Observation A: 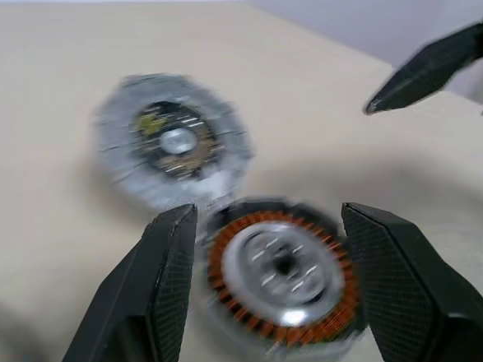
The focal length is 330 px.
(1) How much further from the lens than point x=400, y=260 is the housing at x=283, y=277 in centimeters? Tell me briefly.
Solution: 8.3 centimeters, approximately.
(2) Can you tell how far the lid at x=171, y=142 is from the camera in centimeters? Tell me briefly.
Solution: 18.4 centimeters, roughly.
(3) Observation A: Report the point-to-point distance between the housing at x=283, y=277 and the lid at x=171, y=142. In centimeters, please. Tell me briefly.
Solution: Close to 9.5 centimeters.
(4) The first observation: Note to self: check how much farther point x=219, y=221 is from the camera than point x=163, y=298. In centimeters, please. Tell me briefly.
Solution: About 10.6 centimeters further away.
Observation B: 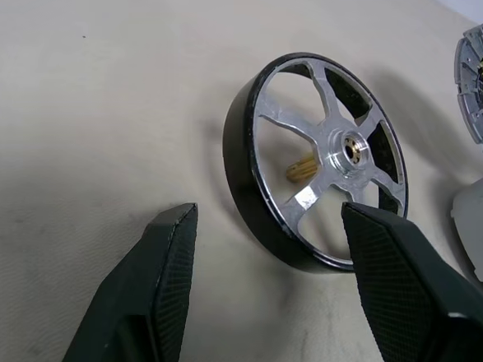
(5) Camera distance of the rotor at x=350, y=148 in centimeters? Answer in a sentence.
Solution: The camera is 11.7 centimeters from the rotor at x=350, y=148.
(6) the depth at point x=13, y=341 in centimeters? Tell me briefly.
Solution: Roughly 7.0 centimeters from the viewpoint.
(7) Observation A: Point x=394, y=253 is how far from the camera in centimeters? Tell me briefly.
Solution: Approximately 7.2 centimeters.
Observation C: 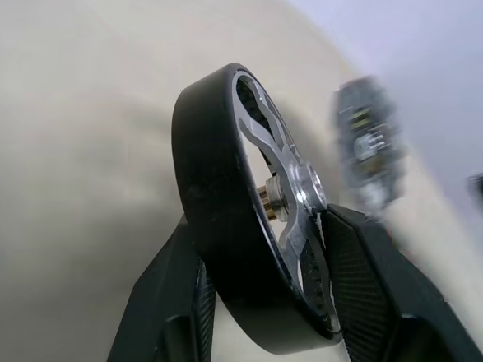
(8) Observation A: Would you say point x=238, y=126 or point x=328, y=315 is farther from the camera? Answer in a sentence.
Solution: Point x=238, y=126 is further.
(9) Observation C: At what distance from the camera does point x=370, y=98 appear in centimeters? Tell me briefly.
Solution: Close to 20.9 centimeters.
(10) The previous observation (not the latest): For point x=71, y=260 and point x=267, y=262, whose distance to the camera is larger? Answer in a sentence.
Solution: Point x=267, y=262 lies farther out.
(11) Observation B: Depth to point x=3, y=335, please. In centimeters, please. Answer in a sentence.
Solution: It's 7.0 centimeters away.
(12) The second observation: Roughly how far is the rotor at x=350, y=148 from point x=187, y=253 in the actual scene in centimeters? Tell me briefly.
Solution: About 6.8 centimeters.
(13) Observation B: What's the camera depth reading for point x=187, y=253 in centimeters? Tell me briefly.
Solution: Depth: 9.2 centimeters.
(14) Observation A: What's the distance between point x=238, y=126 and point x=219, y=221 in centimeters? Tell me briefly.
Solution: Just about 6.4 centimeters.
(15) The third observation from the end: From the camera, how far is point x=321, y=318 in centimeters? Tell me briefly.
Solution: Estimated at 14.2 centimeters.
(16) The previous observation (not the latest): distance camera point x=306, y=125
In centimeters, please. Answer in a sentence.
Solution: I'd say 11.1 centimeters.
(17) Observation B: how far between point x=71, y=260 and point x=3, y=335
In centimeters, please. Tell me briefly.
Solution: Roughly 2.1 centimeters.
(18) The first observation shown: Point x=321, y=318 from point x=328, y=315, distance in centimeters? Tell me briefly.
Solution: Approximately 0.4 centimeters.
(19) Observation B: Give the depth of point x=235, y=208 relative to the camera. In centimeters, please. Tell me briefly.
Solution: 11.5 centimeters.
